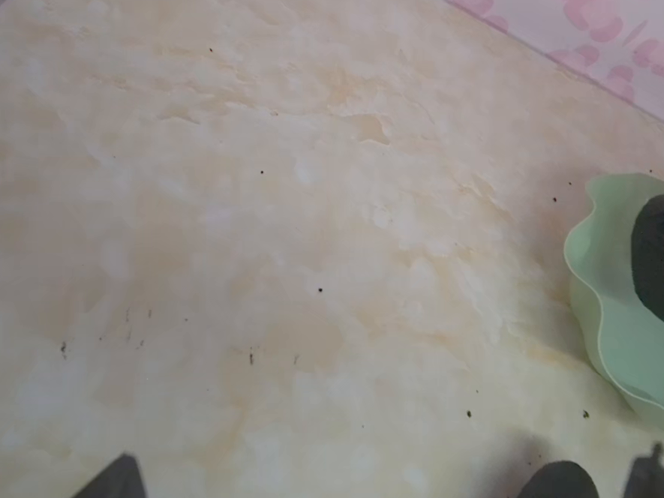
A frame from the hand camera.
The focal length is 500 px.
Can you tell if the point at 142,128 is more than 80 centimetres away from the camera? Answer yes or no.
no
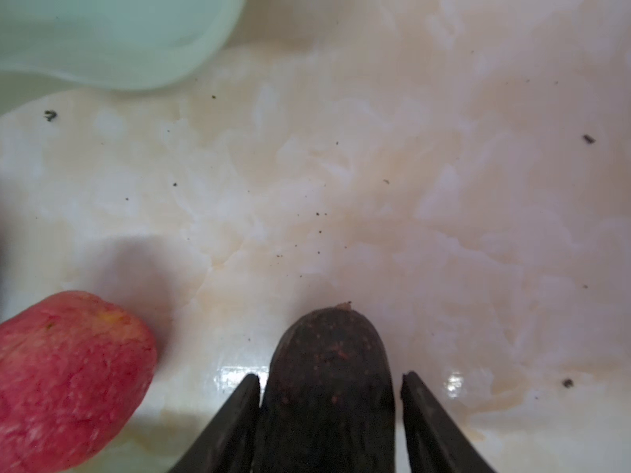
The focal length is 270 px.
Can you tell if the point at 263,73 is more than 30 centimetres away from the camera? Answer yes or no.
no
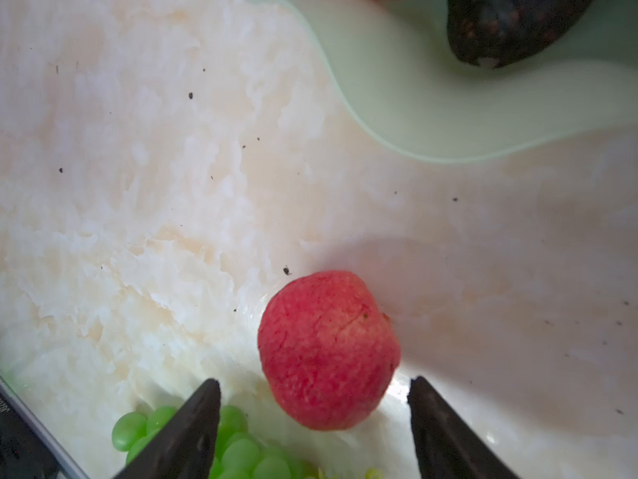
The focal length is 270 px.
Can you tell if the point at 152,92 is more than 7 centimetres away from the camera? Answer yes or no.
yes
